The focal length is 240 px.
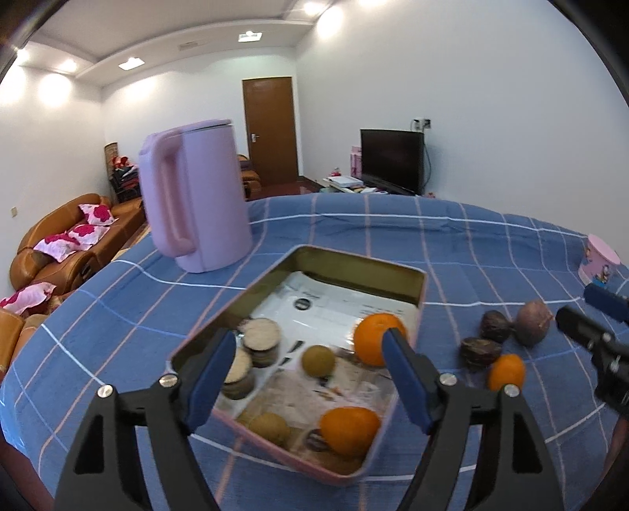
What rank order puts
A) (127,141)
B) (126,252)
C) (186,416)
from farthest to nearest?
(127,141), (126,252), (186,416)

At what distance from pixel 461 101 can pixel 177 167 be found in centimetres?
158.0

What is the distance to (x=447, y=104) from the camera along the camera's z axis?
1073 millimetres

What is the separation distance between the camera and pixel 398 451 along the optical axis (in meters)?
0.121

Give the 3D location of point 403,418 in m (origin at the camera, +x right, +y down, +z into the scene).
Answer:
(0.071, 0.111, 0.143)

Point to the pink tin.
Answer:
(420, 291)

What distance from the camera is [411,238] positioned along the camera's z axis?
0.353m

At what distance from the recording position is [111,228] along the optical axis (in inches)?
75.71

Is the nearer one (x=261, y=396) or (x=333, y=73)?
(x=261, y=396)

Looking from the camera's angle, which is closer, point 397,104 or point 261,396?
point 261,396

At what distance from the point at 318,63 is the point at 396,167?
2322mm

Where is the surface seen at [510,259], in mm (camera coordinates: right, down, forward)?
(350, -16, 304)

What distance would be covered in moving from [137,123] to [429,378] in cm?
469.1

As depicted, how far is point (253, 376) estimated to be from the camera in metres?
0.169

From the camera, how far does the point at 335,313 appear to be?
0.245 meters

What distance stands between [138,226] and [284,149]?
2.785 meters

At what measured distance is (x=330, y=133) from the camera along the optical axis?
280.3 cm

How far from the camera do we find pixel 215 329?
0.187 m
